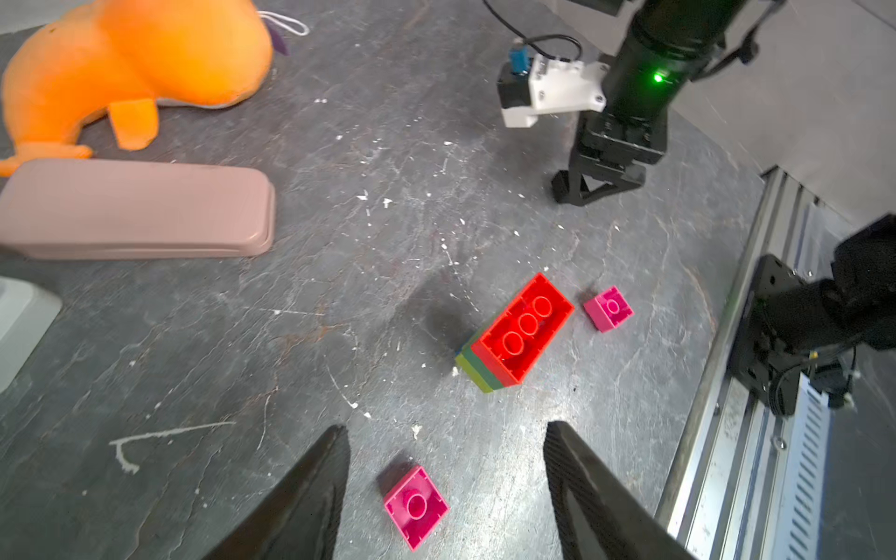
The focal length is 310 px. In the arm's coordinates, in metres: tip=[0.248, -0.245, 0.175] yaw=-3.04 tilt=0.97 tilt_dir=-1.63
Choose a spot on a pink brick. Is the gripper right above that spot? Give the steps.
Pink brick: at (416, 504)
Spot straight below the gripper: (399, 444)
Error right in the image ≈ 0.011 m
Error up in the image ≈ -0.032 m
Image right, in the arm's axes = (cos(yaw), sin(yaw)) = (cos(-3.04), sin(-3.04)) = (-0.995, -0.101)
Image up, in the arm's axes = (-sin(yaw), cos(yaw)) = (0.101, -0.995)
Move = error right * image right + error up * image up = 0.011 * (-0.995, -0.101) + (-0.032) * (0.101, -0.995) = (-0.014, 0.031) m
New position = tip + move = (0.248, -0.245) + (-0.014, 0.031) = (0.234, -0.214) m
Distance to move = sqrt((-0.014)^2 + 0.031^2) = 0.034 m
Lined up (within 0.02 m)? 0.034 >= 0.02, so no
